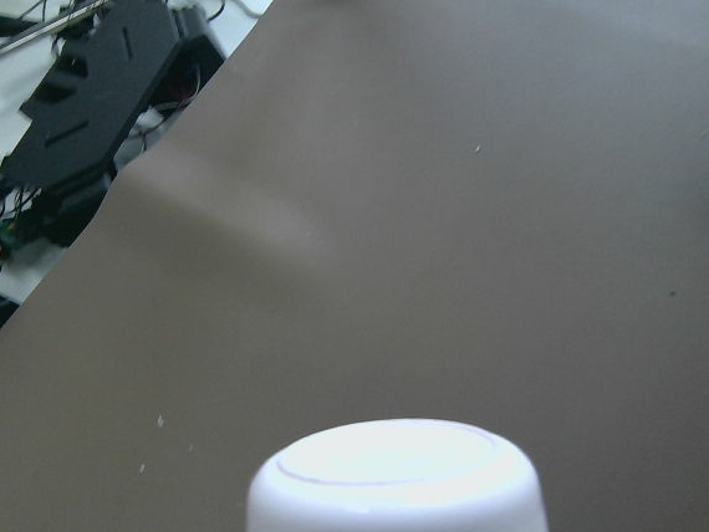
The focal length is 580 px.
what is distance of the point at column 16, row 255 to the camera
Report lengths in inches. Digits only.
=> 26.0
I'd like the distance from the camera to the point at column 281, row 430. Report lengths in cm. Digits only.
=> 43.7
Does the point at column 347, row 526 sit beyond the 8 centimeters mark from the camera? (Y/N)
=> Y
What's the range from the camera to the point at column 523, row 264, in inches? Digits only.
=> 17.2
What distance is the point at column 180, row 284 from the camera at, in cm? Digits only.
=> 51.1
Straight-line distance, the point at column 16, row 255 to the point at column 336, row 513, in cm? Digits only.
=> 64.9
